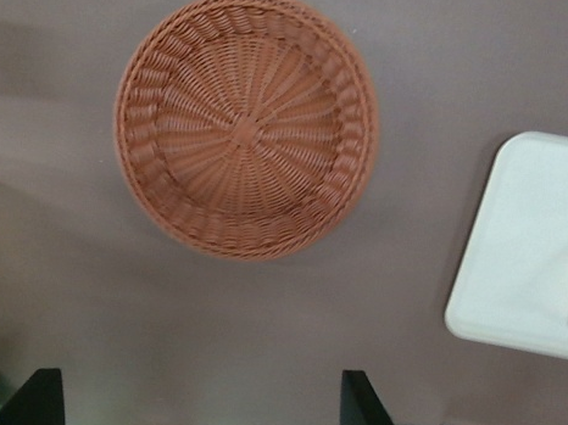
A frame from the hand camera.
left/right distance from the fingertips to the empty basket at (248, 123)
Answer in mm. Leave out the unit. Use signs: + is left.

-23

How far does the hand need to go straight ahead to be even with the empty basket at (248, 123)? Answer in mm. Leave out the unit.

418

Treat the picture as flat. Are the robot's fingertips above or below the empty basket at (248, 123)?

below

